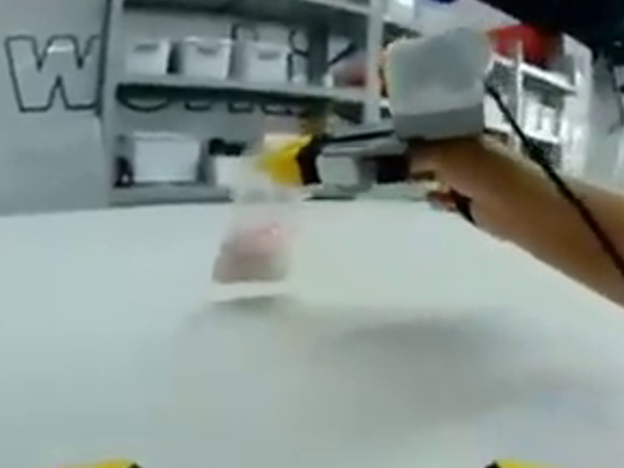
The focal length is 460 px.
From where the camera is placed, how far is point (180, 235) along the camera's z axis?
0.735 meters

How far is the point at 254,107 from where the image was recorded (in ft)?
10.042

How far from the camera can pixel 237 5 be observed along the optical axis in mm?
2617

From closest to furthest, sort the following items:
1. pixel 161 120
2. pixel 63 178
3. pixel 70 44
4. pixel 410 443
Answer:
1. pixel 410 443
2. pixel 63 178
3. pixel 70 44
4. pixel 161 120

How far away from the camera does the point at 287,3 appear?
8.503 feet

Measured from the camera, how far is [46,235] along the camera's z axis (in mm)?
715

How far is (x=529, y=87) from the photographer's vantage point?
4.267m

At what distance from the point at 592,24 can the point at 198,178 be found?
15.809ft

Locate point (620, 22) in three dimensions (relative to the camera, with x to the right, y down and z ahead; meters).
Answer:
(3.527, -2.509, 4.021)

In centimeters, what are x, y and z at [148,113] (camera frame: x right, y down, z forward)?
(-100.7, -75.6, 266.7)

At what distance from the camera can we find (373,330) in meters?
0.356

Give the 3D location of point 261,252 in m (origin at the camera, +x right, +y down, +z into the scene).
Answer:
(-0.043, 0.015, 0.390)

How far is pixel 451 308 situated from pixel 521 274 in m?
0.213

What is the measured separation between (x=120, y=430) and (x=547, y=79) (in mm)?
4888

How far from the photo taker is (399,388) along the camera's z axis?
0.260 meters

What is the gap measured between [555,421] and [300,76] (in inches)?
130.23

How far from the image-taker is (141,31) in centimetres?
252.0

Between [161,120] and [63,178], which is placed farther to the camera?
[161,120]

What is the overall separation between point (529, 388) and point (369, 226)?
652 mm

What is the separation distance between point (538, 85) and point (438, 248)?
14.599ft

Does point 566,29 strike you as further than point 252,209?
Yes

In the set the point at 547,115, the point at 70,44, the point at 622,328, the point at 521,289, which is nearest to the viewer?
the point at 622,328

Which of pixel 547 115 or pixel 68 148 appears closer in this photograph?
pixel 68 148
